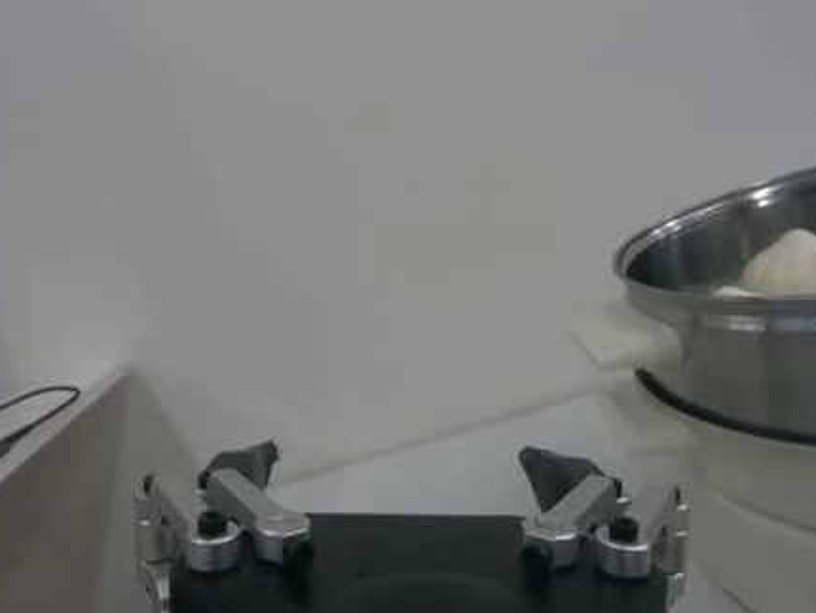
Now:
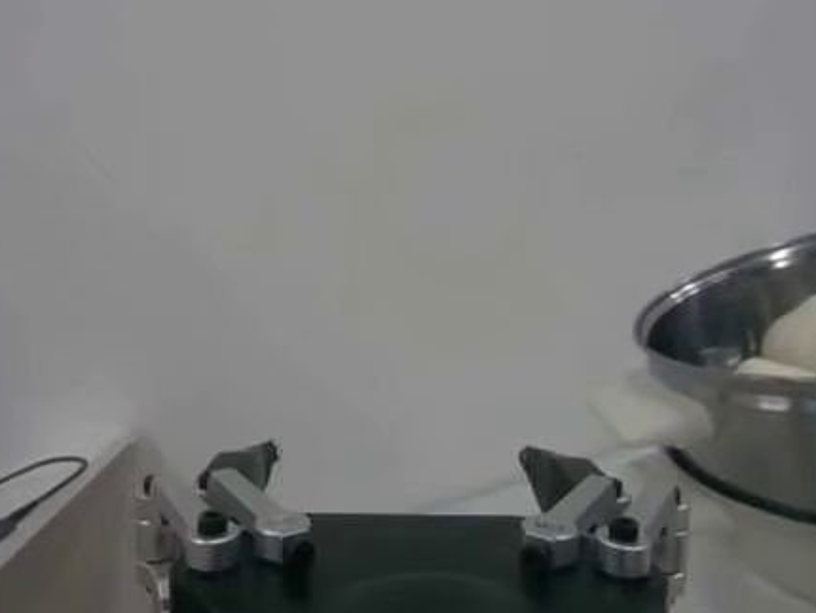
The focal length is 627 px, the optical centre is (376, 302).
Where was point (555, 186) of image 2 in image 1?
[546, 127]
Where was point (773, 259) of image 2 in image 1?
[755, 197]
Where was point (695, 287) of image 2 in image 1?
[677, 224]
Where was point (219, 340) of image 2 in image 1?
[210, 277]
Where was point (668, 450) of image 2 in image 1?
[639, 373]
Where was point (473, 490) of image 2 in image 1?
[458, 427]
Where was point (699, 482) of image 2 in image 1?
[667, 405]
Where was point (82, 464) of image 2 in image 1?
[76, 392]
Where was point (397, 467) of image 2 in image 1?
[385, 404]
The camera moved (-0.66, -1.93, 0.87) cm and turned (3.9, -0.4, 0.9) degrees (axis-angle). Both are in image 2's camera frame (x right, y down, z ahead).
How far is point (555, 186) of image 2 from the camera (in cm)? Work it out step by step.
Same point in image 1: (546, 127)
Lens distortion: small
With the camera's turn undone = (546, 127) rotated by (-3.9, 0.4, -0.9) degrees = (545, 169)
Disparity in y = 169 - 186 = -17 px
Pixels from centre = 169 - 302 = -133 px
Depth = (focal length * move down - pixels from centre * move ahead) / disparity = (627 * (-1.93) - (-133) * 0.87) / (-17) = (-1210.11 - (-115.71)) / (-17) = -1094.4 / (-17) = 64.4 cm
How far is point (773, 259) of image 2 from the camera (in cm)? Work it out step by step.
Same point in image 1: (755, 197)
Lens distortion: small
With the camera's turn undone = (755, 197) rotated by (-3.9, 0.4, -0.9) degrees = (756, 234)
Disparity in y = 234 - 259 = -25 px
Pixels from centre = 234 - 302 = -68 px
Depth = (focal length * move down - pixels from centre * move ahead) / disparity = (627 * (-1.93) - (-68) * 0.87) / (-25) = (-1210.11 - (-59.16)) / (-25) = -1150.95 / (-25) = 46.0 cm
